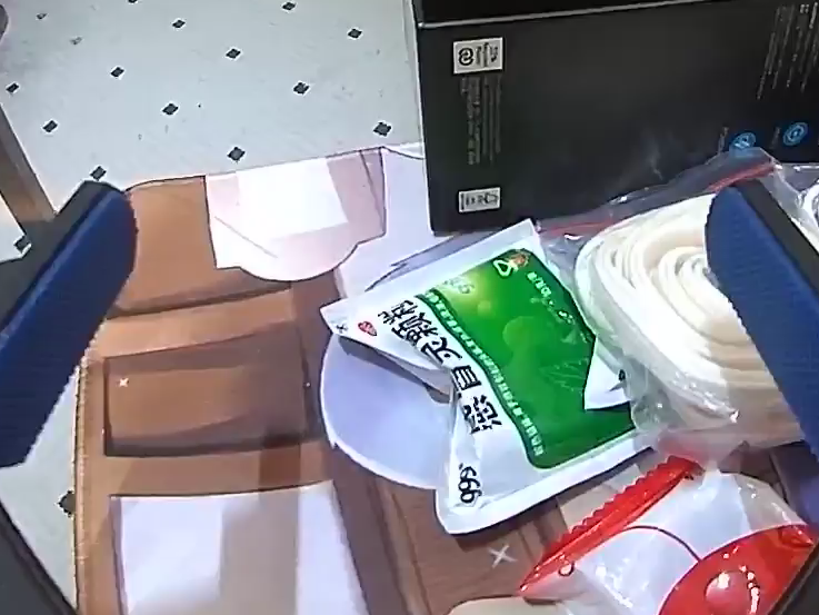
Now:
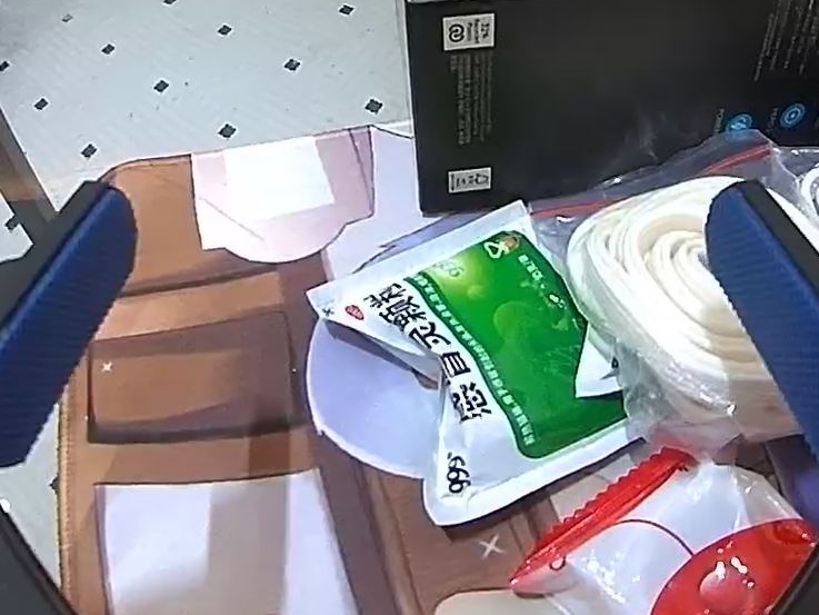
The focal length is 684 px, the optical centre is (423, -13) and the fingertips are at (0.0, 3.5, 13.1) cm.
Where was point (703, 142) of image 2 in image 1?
[708, 161]
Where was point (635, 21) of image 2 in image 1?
[640, 43]
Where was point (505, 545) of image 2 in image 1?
[515, 553]
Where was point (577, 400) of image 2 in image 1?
[585, 412]
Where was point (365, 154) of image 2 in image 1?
[376, 175]
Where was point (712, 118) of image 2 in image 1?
[716, 137]
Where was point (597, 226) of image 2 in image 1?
[604, 243]
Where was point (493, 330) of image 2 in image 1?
[503, 345]
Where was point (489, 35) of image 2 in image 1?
[498, 58]
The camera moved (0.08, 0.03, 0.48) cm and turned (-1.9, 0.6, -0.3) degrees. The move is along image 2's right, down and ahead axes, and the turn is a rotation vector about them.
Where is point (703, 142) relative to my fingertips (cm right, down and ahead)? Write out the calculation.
Same point in image 1: (708, 161)
Lens distortion: too large to triangulate
Depth by eye ≈ 19.5 cm
Right of the camera ≈ 8.7 cm
Down from the camera ≈ 4.8 cm
Offset = (right, down, depth) - fingertips = (8.7, 4.8, 19.5) - (0.0, 3.5, 13.1) = (8.7, 1.3, 6.4) cm
Between the fingers? no
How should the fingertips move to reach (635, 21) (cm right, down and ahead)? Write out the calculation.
Same point in image 1: (640, 43)
Lens distortion: small
Without the rotation = (640, 43) rotated by (1.9, -0.6, 0.3) degrees = (631, 21)
Parallax in x = 631 - 635 = -4 px, too small to triangulate
Depth by eye ≈ 17.3 cm
Right of the camera = (x - centre x) × depth / focal length = (635 - 423) × 17.3 / 684 = 5.4 cm
Down from the camera = (y - centre y) × depth / focal length = (21 - (-13)) × 17.3 / 684 = 0.9 cm
Offset = (right, down, depth) - fingertips = (5.4, 0.9, 17.3) - (0.0, 3.5, 13.1) = (5.4, -2.6, 4.2) cm
Between the fingers? no
